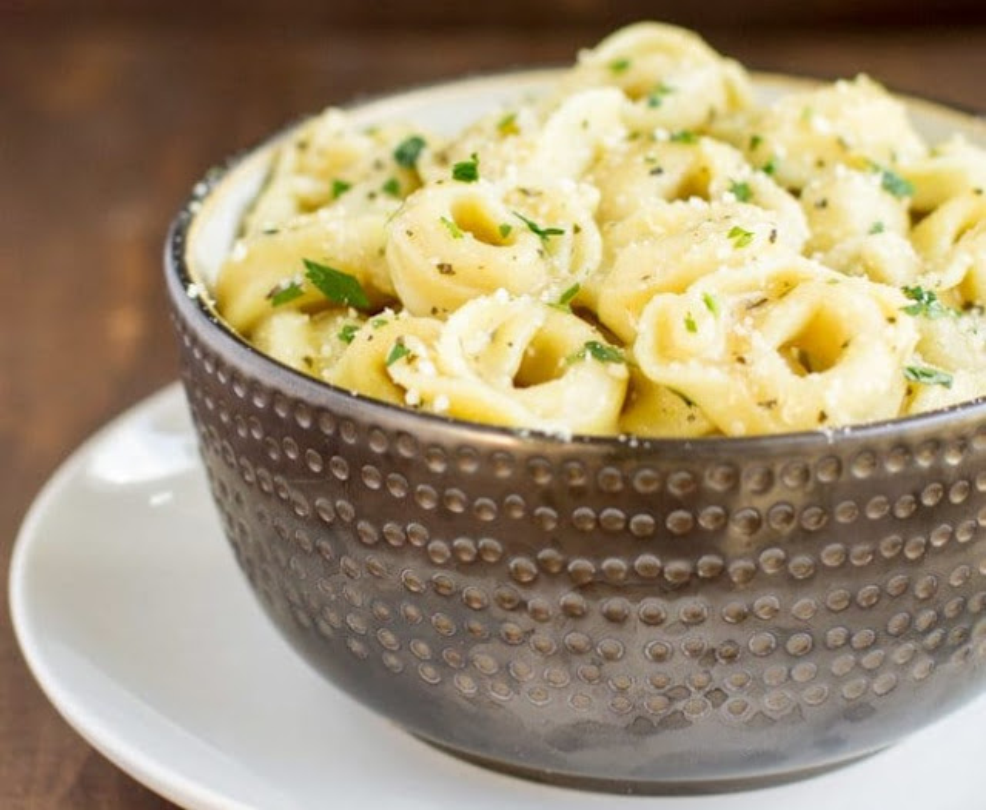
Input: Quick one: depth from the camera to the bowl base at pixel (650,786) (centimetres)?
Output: Approximately 34.4 centimetres
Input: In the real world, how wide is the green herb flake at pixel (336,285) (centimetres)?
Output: Approximately 0.4 centimetres
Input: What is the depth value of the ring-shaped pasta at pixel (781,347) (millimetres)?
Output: Approximately 328 millimetres
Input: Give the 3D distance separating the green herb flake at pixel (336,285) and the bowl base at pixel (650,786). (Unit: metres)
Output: Approximately 0.079 metres
